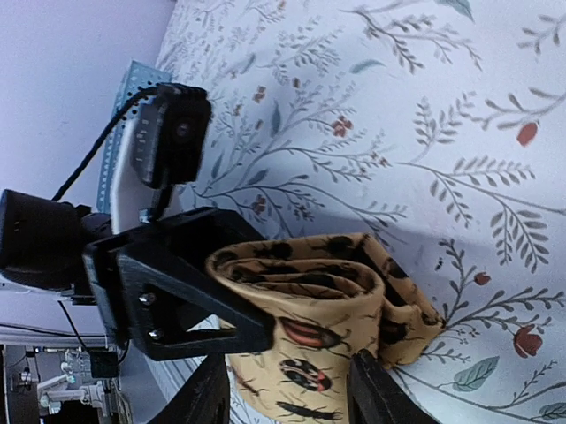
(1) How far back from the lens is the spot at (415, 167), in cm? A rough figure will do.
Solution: Roughly 13 cm
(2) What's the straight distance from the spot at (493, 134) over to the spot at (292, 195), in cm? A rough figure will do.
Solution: Roughly 13 cm
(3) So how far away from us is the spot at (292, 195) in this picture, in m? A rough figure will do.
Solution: Roughly 0.20 m
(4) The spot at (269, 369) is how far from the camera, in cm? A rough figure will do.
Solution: Roughly 12 cm
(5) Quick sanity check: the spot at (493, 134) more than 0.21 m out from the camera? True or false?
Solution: False
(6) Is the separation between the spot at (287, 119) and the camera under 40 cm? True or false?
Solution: True
